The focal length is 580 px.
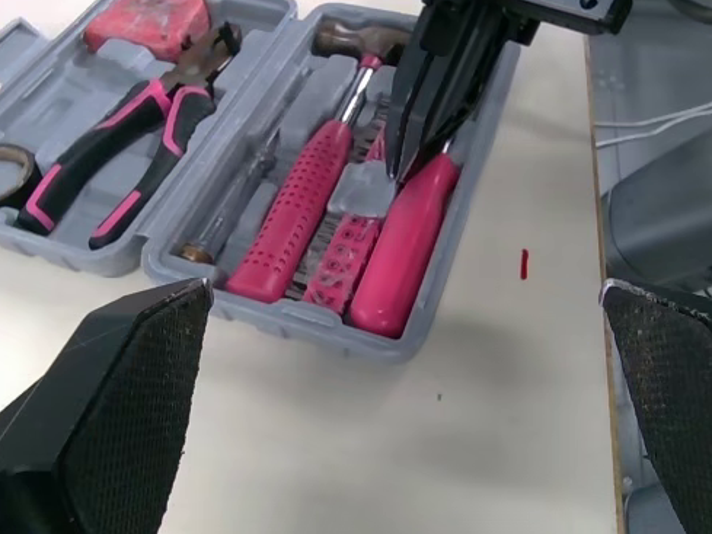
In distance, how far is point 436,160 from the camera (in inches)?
9.95

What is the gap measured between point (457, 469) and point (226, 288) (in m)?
0.108

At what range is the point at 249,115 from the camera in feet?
0.896

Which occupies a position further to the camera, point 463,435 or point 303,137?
point 303,137

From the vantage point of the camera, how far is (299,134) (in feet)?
0.891

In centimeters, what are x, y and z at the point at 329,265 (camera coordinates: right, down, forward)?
(-1.1, -0.1, 22.9)

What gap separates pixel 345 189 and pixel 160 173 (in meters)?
0.085

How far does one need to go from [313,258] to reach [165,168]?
0.086 meters

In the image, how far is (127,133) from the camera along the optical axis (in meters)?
0.276

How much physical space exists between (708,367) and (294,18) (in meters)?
0.304

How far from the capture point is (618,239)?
43.3 cm

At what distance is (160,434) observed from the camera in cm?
7.9

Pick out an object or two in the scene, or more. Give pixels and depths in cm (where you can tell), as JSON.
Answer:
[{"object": "dotted pink grip", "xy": [309, 191], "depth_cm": 24.8}, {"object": "red tape measure", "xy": [157, 15], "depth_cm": 32.0}, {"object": "clear screwdriver", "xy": [238, 182]}]

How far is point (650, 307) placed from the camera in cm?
9.0

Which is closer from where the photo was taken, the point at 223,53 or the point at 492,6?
the point at 492,6

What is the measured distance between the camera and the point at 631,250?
42.7cm

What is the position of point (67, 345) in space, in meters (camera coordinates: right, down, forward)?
(-0.036, 0.010, 0.071)

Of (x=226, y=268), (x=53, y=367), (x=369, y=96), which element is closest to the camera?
(x=53, y=367)
